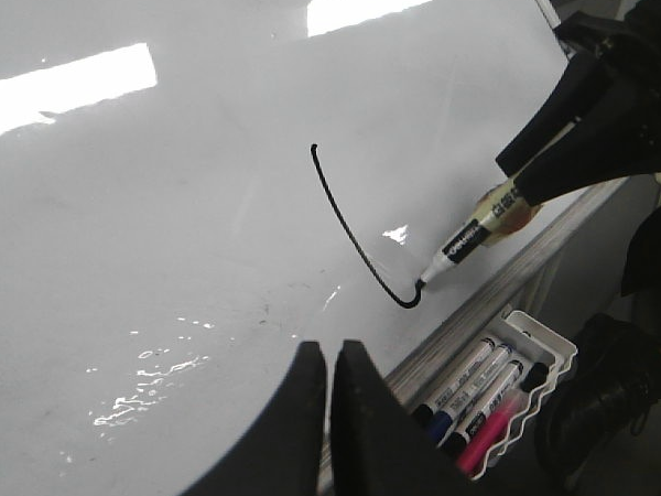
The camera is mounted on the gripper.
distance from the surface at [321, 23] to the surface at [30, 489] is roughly 283 mm
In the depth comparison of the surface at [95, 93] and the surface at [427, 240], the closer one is the surface at [95, 93].
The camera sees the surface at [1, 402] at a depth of 196 mm.
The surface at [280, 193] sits 289 mm from the camera.
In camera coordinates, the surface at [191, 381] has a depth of 237 mm.
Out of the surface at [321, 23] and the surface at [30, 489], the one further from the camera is the surface at [321, 23].
